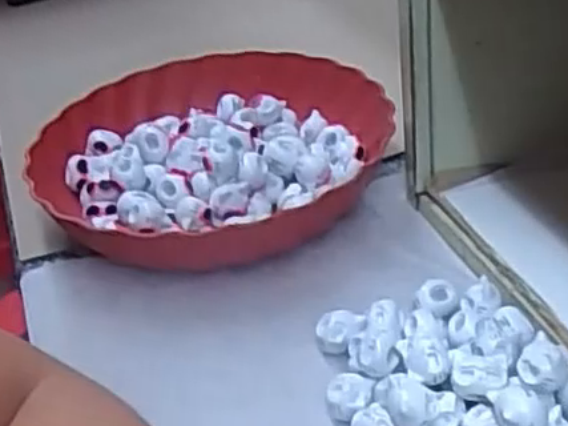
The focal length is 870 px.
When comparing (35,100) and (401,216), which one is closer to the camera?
(401,216)

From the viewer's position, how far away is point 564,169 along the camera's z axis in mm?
651

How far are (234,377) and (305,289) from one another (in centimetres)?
7.9

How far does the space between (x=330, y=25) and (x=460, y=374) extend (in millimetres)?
712

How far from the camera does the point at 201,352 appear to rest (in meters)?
0.482

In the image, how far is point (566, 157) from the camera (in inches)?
25.29

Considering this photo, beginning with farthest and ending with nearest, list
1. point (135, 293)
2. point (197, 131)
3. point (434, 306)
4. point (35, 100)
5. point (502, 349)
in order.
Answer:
point (35, 100)
point (197, 131)
point (135, 293)
point (434, 306)
point (502, 349)

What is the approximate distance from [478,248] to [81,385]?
0.893ft

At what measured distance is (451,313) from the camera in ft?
1.531

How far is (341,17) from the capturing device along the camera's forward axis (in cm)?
105.5

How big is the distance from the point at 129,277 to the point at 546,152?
12.40 inches

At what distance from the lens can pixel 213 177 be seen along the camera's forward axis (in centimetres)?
54.8

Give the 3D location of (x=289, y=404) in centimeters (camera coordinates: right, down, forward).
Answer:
(0.3, 9.8, 44.3)

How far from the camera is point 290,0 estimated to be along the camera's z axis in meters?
1.064

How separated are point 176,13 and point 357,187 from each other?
58.1cm

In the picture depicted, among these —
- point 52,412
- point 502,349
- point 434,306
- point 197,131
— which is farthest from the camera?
point 197,131

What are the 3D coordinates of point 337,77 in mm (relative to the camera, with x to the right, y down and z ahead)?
(39, -98, 638)

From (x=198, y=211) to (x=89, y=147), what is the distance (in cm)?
14.6

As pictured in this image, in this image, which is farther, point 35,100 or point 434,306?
point 35,100

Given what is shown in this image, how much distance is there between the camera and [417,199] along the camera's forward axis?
570 mm

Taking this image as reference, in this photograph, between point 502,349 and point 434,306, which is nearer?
point 502,349

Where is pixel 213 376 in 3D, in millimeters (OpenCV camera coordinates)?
(-38, 88, 465)

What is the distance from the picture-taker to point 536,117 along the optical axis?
600 mm
